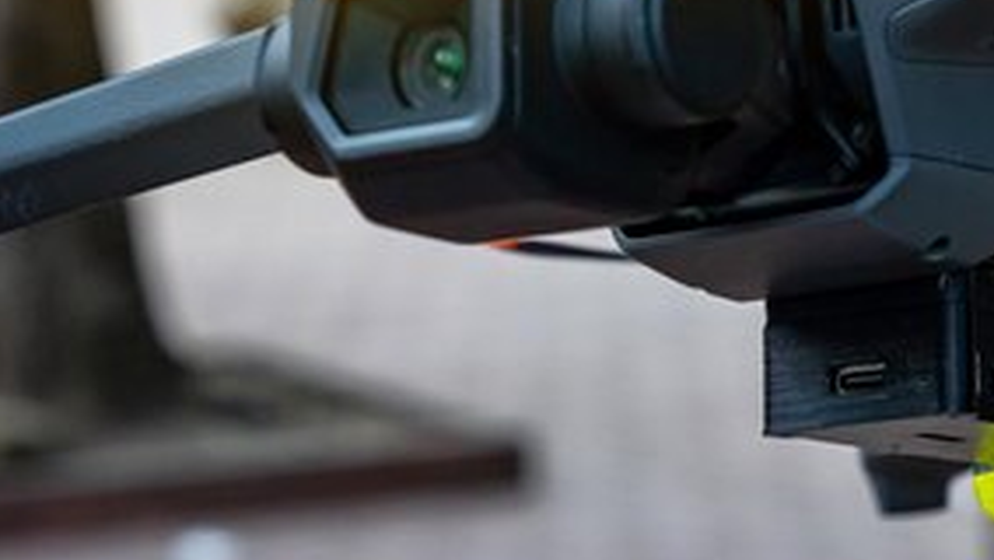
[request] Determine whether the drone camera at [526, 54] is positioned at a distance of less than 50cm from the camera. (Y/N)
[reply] N
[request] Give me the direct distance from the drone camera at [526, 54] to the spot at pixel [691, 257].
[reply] Close to 6.5cm.
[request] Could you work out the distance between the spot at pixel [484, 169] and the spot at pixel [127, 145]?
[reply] They're about 9.0cm apart.
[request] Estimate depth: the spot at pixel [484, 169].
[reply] 64.3cm.
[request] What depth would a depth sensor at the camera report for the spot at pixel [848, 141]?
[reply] The camera is 67.3cm from the spot at pixel [848, 141].
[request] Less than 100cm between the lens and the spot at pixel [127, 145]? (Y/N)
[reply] Y
